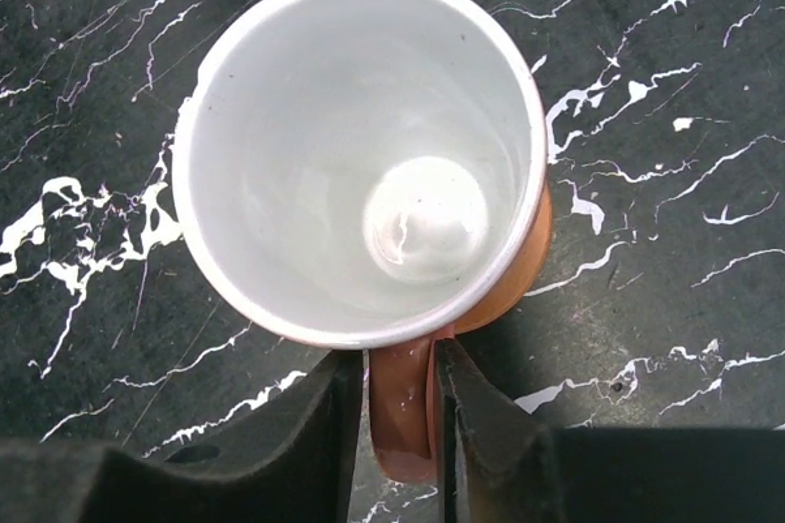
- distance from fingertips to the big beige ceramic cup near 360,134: 0.058 metres
